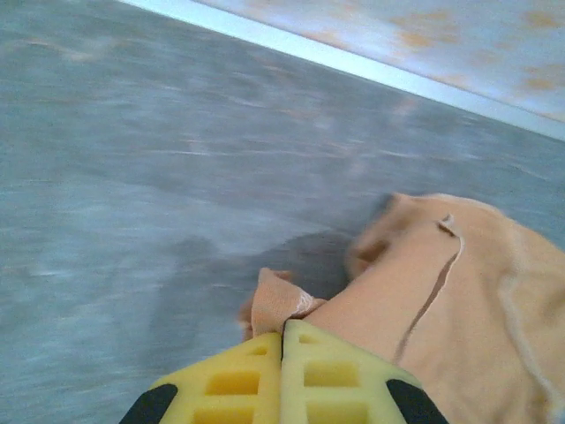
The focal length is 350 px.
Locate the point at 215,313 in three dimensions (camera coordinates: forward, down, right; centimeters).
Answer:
(26.7, 7.7, -4.8)

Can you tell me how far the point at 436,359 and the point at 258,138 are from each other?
0.238 metres

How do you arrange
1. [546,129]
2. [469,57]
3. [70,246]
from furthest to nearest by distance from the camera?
[546,129] → [469,57] → [70,246]

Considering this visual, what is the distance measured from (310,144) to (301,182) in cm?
3.5

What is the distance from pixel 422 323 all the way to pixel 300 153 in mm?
175

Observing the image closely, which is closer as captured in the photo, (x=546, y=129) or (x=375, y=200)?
(x=375, y=200)

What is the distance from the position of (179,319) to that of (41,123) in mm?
176

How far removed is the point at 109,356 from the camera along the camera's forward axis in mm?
247

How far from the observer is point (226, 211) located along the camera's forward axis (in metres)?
0.277

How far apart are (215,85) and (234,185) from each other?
84 mm

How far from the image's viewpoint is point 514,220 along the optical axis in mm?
342

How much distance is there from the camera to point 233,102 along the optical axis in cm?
28.7

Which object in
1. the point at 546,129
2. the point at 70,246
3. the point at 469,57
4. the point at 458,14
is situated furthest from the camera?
the point at 546,129

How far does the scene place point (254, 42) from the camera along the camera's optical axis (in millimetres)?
297

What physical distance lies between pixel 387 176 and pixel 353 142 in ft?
0.144

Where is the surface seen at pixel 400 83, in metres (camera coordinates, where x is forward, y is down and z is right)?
(0.328, -0.123, 0.116)

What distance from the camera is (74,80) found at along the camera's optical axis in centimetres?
26.0

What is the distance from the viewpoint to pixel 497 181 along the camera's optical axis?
13.49 inches

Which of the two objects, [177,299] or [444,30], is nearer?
[177,299]

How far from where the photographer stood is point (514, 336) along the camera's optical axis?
12.31 inches

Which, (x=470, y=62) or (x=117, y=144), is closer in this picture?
(x=117, y=144)

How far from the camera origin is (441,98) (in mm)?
338

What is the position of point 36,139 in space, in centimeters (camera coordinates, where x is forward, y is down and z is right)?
(24.9, -5.3, -17.5)
